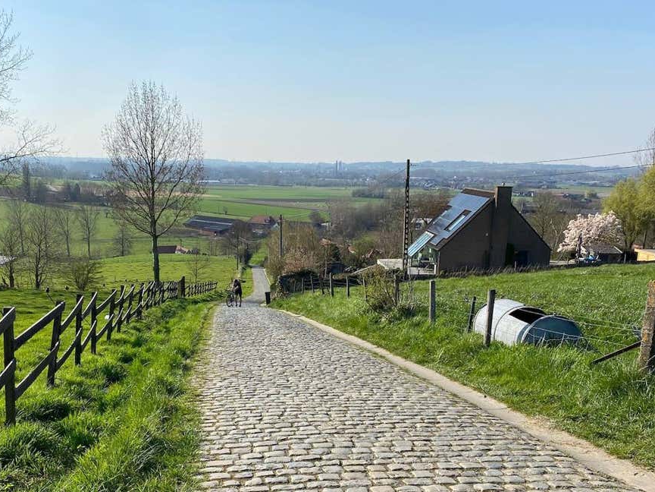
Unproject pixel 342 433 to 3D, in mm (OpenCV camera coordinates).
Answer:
(168, 2219, 6278)

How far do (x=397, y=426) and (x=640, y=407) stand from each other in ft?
10.4

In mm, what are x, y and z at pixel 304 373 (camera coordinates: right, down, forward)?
(-438, 2364, 9787)

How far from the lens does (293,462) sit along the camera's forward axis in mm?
5305

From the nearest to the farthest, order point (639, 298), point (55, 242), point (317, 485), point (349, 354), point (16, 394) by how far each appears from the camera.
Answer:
point (317, 485) < point (16, 394) < point (349, 354) < point (639, 298) < point (55, 242)

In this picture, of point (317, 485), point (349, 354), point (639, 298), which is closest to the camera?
point (317, 485)

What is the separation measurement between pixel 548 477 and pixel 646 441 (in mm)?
1823

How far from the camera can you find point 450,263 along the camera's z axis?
44.6m

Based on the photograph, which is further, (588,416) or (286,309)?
(286,309)

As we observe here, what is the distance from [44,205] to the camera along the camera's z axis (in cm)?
6367

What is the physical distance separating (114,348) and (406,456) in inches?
289

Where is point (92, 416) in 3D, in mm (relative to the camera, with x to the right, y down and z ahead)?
(-2853, 2062, 6276)

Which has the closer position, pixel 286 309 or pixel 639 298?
pixel 639 298

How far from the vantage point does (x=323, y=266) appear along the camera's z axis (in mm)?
53201

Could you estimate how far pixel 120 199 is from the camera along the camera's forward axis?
32.9 meters

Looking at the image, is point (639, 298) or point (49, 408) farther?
point (639, 298)

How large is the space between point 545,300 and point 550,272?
14.6 meters

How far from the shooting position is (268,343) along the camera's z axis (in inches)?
528

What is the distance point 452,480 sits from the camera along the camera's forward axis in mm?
5058

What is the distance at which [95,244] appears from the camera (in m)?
76.8

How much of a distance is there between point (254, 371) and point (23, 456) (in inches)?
209

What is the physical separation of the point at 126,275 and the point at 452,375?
4987cm

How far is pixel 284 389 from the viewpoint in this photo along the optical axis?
8452mm
